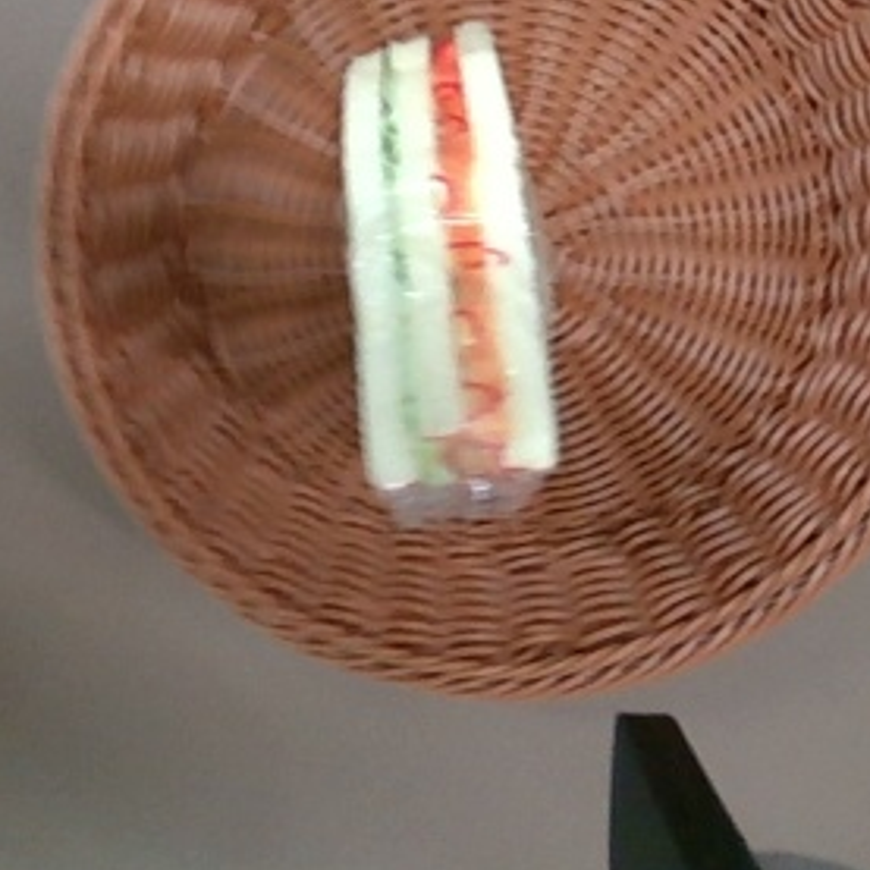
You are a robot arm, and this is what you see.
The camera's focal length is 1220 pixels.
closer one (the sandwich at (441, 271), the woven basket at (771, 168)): The sandwich
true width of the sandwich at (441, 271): 2.1 in
